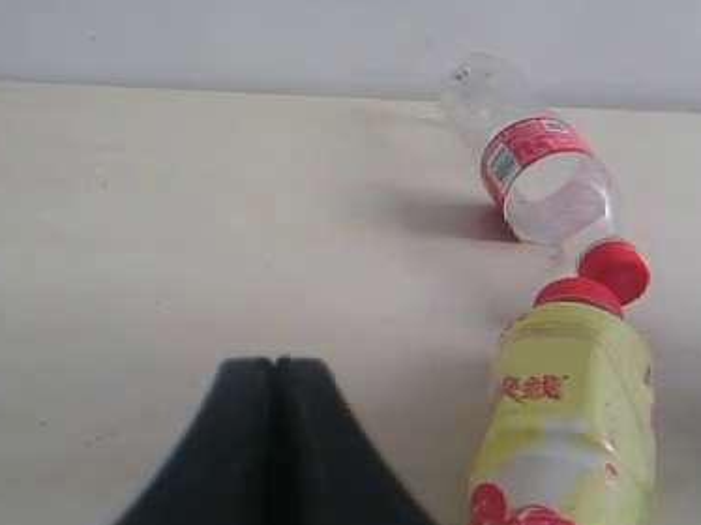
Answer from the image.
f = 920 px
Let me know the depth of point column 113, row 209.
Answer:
Roughly 52.3 centimetres
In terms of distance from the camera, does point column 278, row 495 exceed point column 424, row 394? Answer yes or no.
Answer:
No
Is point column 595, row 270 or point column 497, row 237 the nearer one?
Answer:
Point column 595, row 270
